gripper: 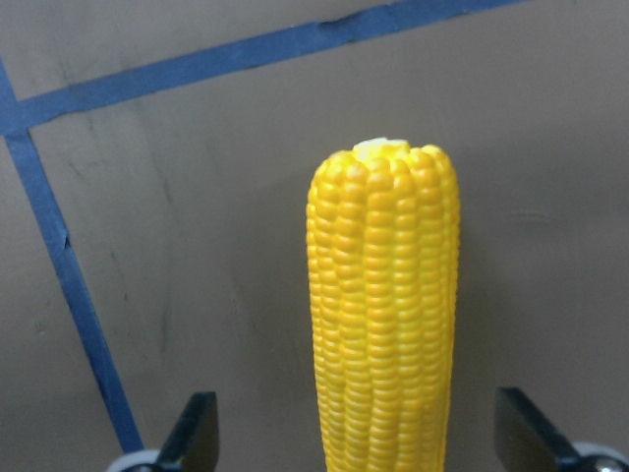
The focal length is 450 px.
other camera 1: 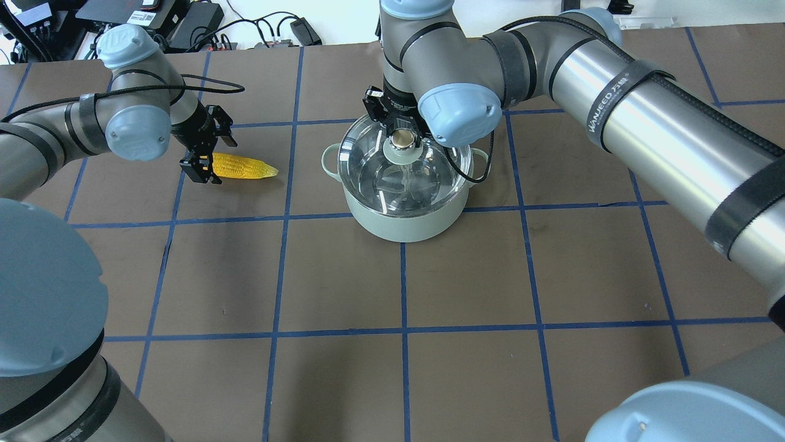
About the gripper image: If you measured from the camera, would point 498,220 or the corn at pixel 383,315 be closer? corn at pixel 383,315
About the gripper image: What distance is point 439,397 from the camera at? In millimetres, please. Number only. 150
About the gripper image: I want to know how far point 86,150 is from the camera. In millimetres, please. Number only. 173
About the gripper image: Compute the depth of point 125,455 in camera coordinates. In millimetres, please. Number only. 201
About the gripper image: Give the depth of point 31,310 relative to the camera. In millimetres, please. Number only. 187
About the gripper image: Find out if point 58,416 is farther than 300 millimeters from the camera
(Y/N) N
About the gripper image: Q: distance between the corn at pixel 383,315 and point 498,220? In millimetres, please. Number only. 71
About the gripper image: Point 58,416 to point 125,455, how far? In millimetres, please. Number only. 34
